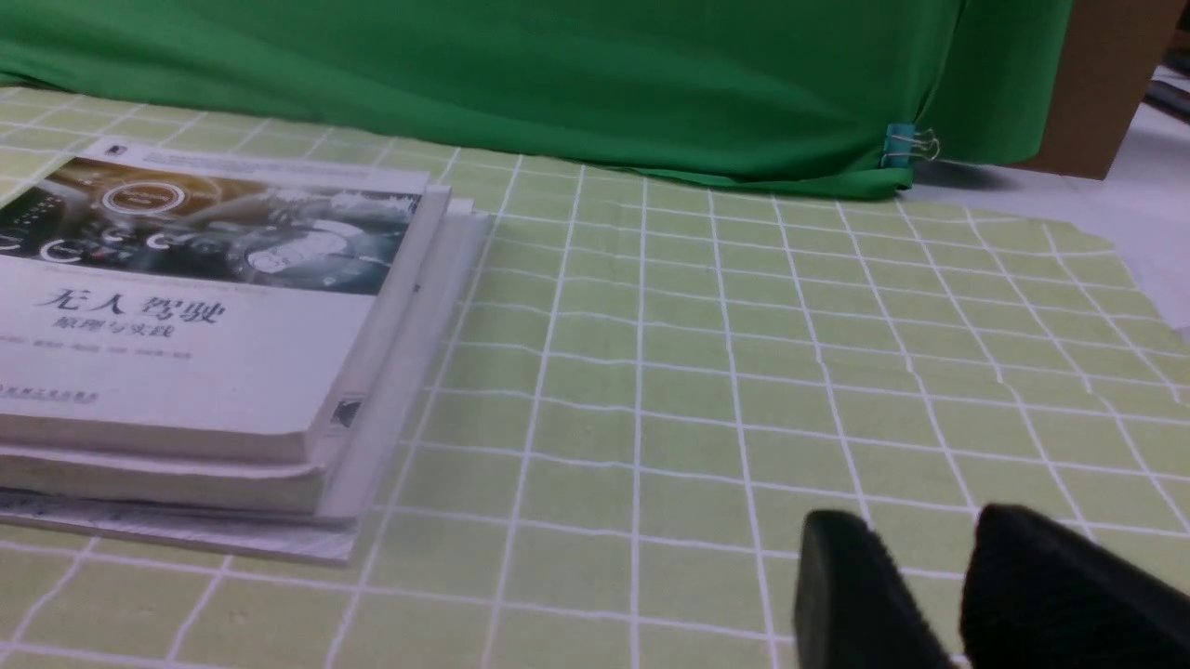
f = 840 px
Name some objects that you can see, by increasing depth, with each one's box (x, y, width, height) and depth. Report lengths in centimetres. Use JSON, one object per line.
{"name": "white book", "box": [0, 223, 463, 294], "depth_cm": 30.4}
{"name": "white book", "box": [0, 214, 490, 350], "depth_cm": 31.4}
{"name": "white book", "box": [0, 139, 449, 325], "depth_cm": 37.6}
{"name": "green cloth", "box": [0, 0, 1070, 198], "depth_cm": 61.1}
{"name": "blue binder clip", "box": [880, 124, 61, 43], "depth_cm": 61.8}
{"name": "brown cardboard box", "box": [1015, 0, 172, 179], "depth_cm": 64.5}

